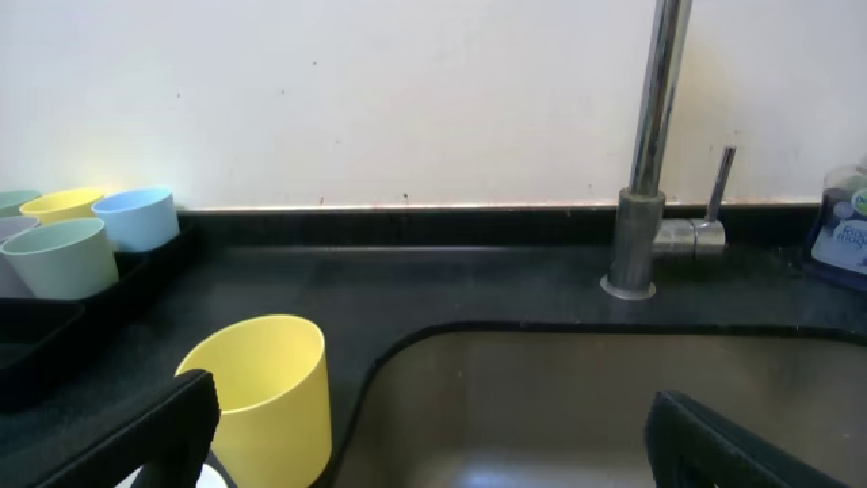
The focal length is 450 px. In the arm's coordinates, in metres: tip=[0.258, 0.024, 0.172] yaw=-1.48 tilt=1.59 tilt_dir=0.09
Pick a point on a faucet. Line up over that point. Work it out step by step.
Faucet: at (650, 161)
Where the gripper would land: below the image
Offset right in the image: about 0.170 m
Offset up in the image: about 0.282 m
Image right, in the arm's axes = (cos(yaw), sin(yaw)) = (cos(-1.48), sin(-1.48)) = (0.091, -0.996)
Image up, in the arm's axes = (-sin(yaw), cos(yaw)) = (0.996, 0.091)
Move = offset right * image right + offset up * image up = 0.170 * (0.091, -0.996) + 0.282 * (0.996, 0.091) = (0.296, -0.144) m
New position = tip + move = (0.258, 0.024) + (0.296, -0.144) = (0.554, -0.120) m
Length of the move = sqrt(0.296^2 + (-0.144)^2) = 0.329 m
Already lined up (within 0.02 m)? 0.329 >= 0.02, so no
